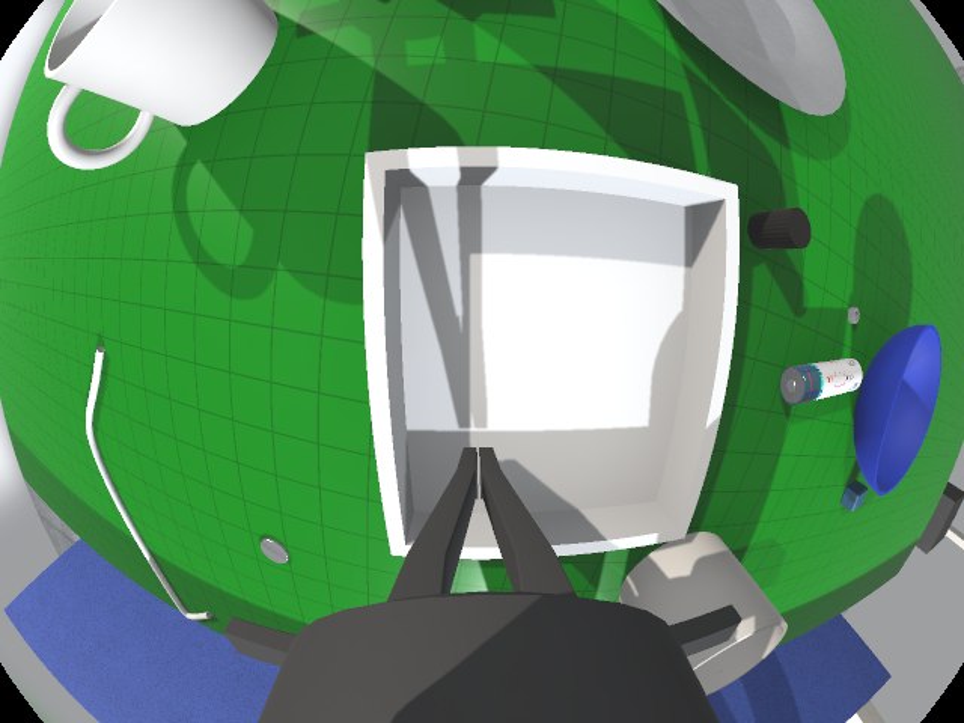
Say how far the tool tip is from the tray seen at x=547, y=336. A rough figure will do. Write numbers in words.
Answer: six centimetres
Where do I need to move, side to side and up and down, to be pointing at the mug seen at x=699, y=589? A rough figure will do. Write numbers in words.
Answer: right by eleven centimetres; down by seven centimetres
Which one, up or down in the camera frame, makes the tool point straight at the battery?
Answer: up
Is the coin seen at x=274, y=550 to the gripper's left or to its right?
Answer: left
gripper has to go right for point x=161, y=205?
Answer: nope
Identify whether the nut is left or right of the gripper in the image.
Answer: right
